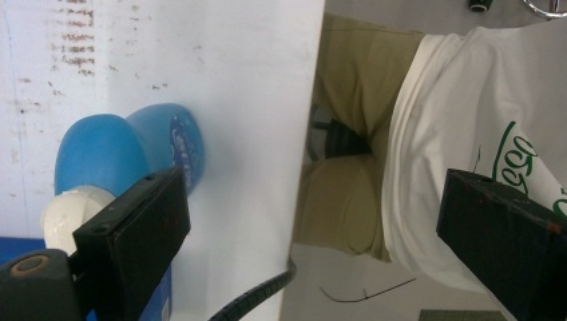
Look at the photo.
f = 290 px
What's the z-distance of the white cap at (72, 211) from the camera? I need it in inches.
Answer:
Seen from the camera, the white cap at (72, 211) lies at a depth of 5.0in.
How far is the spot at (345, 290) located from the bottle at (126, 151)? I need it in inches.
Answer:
A string stretched from the spot at (345, 290) to the bottle at (126, 151) would measure 46.5in.
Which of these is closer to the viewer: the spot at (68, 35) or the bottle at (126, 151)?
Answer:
Measured from the camera, the closer of the spot at (68, 35) and the bottle at (126, 151) is the bottle at (126, 151).
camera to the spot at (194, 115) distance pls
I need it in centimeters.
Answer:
In this image, the depth of the spot at (194, 115) is roughly 31.0cm.
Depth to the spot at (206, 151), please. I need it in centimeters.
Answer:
Relative to the camera, the spot at (206, 151) sits at a depth of 32.0cm.
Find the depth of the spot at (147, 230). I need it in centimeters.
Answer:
The spot at (147, 230) has a depth from the camera of 7.3cm.
